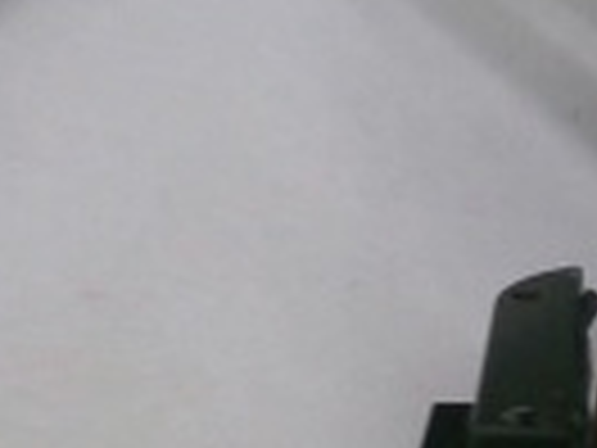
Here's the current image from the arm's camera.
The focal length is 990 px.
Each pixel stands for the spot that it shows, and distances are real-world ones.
Tell me the distance between point column 2, row 147 and point column 29, row 11. ~0.026 metres
What depth does the camera see point column 101, row 319 at? ~0.145 metres
Distance from point column 165, row 61 to point column 101, row 319? ~0.043 metres
